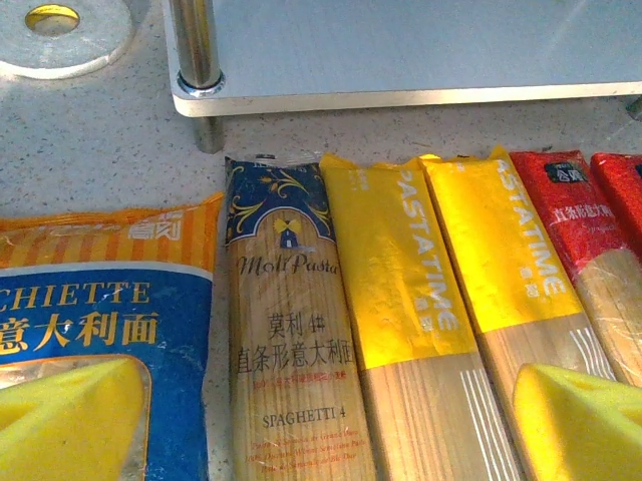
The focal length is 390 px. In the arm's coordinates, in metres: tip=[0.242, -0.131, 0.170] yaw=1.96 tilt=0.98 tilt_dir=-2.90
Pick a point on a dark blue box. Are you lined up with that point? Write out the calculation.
Dark blue box: at (292, 342)
Going straight down, the gripper lands at: (277, 418)
Offset right in the picture ~ 0.007 m
Offset up in the picture ~ 0.040 m
Picture right, in the arm's axes = (cos(yaw), sin(yaw)) = (cos(1.96), sin(1.96)) = (-0.379, 0.925)
Picture up, in the arm's axes = (-sin(yaw), cos(yaw)) = (-0.925, -0.379)
Move = offset right * picture right + offset up * picture up = 0.007 * (-0.379, 0.925) + 0.040 * (-0.925, -0.379) = (-0.040, -0.009) m
New position = tip + move = (0.242, -0.131) + (-0.040, -0.009) = (0.202, -0.140) m
Distance to move = sqrt((-0.040)**2 + (-0.009)**2) = 0.041 m
Lined up (within 0.02 m)? 0.041 >= 0.02, so no
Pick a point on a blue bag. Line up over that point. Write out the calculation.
Blue bag: at (100, 311)
Going straight down, the gripper lands at: (277, 418)
Offset right in the picture ~ -0.090 m
Offset up in the picture ~ 0.043 m
Picture right, in the arm's axes = (cos(yaw), sin(yaw)) = (cos(1.96), sin(1.96)) = (-0.379, 0.925)
Picture up, in the arm's axes = (-sin(yaw), cos(yaw)) = (-0.925, -0.379)
Move = offset right * picture right + offset up * picture up = -0.090 * (-0.379, 0.925) + 0.043 * (-0.925, -0.379) = (-0.006, -0.100) m
New position = tip + move = (0.242, -0.131) + (-0.006, -0.100) = (0.236, -0.231) m
Distance to move = sqrt((-0.006)**2 + (-0.100)**2) = 0.100 m
Lined up before moving (within 0.02 m)? 0.100 >= 0.02, so no
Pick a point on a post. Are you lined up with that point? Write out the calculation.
Post: at (196, 44)
Going straight down, the gripper lands at: (277, 418)
Offset right in the picture ~ -0.065 m
Offset up in the picture ~ 0.196 m
Picture right, in the arm's axes = (cos(yaw), sin(yaw)) = (cos(1.96), sin(1.96)) = (-0.379, 0.925)
Picture up, in the arm's axes = (-sin(yaw), cos(yaw)) = (-0.925, -0.379)
Move = offset right * picture right + offset up * picture up = -0.065 * (-0.379, 0.925) + 0.196 * (-0.925, -0.379) = (-0.157, -0.134) m
New position = tip + move = (0.242, -0.131) + (-0.157, -0.134) = (0.085, -0.265) m
Distance to move = sqrt((-0.157)**2 + (-0.134)**2) = 0.206 m
Lined up (within 0.02 m)? 0.206 >= 0.02, so no
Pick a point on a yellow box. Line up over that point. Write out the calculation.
Yellow box: at (410, 290)
Going straight down, the gripper lands at: (277, 418)
Offset right in the picture ~ 0.083 m
Offset up in the picture ~ 0.078 m
Picture right, in the arm's axes = (cos(yaw), sin(yaw)) = (cos(1.96), sin(1.96)) = (-0.379, 0.925)
Picture up, in the arm's axes = (-sin(yaw), cos(yaw)) = (-0.925, -0.379)
Move = offset right * picture right + offset up * picture up = 0.083 * (-0.379, 0.925) + 0.078 * (-0.925, -0.379) = (-0.104, 0.047) m
New position = tip + move = (0.242, -0.131) + (-0.104, 0.047) = (0.138, -0.084) m
Distance to move = sqrt((-0.104)**2 + 0.047**2) = 0.114 m
Lined up before moving (within 0.02 m)? 0.114 >= 0.02, so no
